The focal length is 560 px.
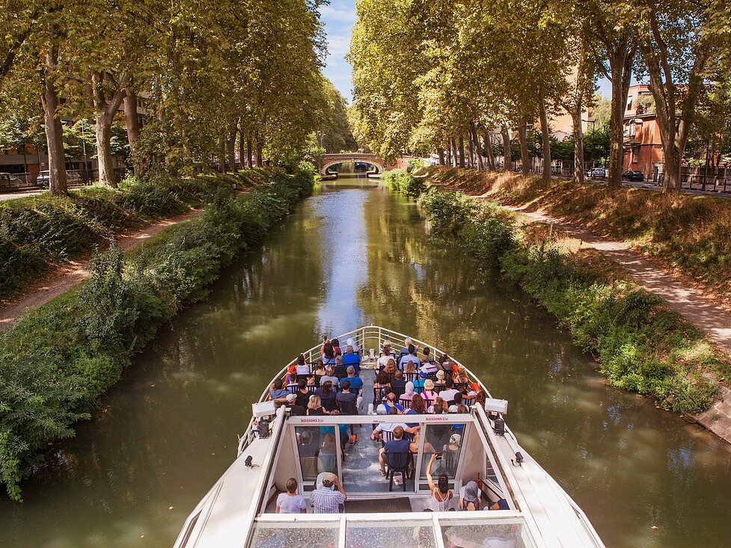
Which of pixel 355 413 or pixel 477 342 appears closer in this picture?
pixel 355 413

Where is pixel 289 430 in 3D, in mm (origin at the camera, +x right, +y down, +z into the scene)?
(-990, 2059, 7339)

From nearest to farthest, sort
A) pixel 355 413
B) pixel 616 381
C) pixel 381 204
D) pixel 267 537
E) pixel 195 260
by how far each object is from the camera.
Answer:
pixel 267 537 < pixel 355 413 < pixel 616 381 < pixel 195 260 < pixel 381 204

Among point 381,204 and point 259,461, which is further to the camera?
point 381,204

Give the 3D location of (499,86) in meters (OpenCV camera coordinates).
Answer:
(6.38, -8.95, 26.63)

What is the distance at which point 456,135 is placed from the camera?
51.9 meters

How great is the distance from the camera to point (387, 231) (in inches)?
1520

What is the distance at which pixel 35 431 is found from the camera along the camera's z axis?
980cm

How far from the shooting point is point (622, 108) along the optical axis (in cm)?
2696

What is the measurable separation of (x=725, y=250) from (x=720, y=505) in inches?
401

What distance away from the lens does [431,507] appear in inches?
275

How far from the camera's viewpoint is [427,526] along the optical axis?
16.9ft

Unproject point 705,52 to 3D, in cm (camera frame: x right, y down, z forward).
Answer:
(1350, -878, 2209)

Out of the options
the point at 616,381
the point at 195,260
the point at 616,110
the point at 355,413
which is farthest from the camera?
the point at 616,110

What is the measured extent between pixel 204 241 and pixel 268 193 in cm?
2032

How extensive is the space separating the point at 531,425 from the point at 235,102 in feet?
89.5

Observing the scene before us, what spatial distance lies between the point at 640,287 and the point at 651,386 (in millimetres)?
4014

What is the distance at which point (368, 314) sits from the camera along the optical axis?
1933cm

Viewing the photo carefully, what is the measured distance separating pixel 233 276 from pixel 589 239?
15.8 m

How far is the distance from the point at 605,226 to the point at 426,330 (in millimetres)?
12321

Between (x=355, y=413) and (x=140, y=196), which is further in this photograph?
(x=140, y=196)

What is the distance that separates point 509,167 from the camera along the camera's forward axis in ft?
154

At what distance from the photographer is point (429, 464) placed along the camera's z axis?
7.52m
